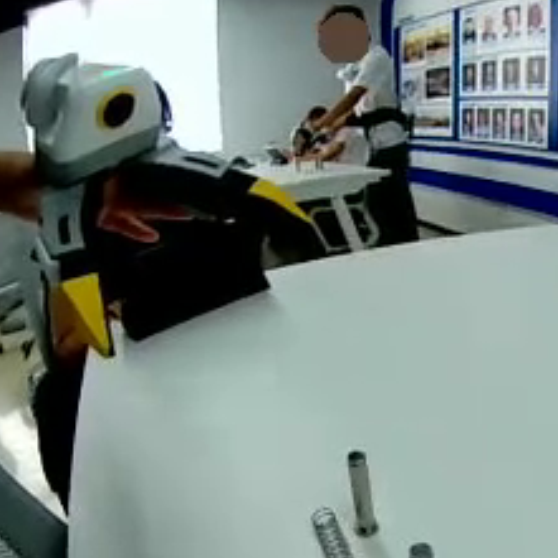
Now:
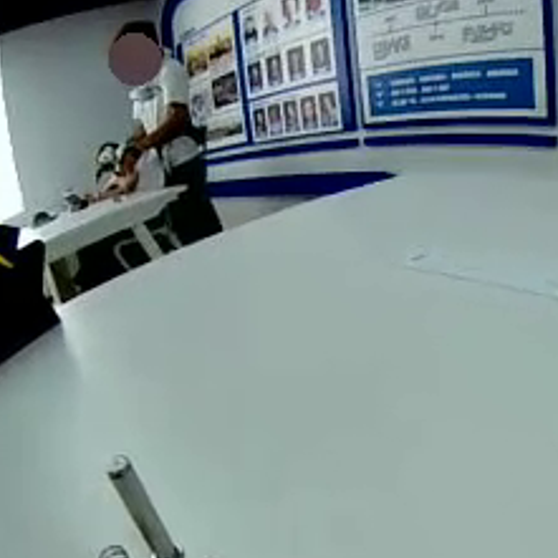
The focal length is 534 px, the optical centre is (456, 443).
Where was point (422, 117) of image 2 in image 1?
out of view
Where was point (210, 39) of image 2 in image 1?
[429, 30]
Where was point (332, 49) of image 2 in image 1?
[547, 68]
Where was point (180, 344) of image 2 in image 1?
[388, 349]
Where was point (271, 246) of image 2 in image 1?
[473, 268]
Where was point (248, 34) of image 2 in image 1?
[467, 34]
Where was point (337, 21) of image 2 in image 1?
[555, 42]
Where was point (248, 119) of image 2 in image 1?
[457, 117]
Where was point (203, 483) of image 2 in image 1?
[401, 477]
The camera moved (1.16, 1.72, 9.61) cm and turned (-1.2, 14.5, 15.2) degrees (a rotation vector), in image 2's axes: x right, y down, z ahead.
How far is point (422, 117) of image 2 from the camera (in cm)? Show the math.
In image 1: out of view, so can't triangulate
Depth by eye ~ 235.4 cm
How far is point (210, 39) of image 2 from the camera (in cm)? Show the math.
In image 1: (429, 30)
Lens distortion: too large to triangulate
Depth by eye ~ 283.9 cm
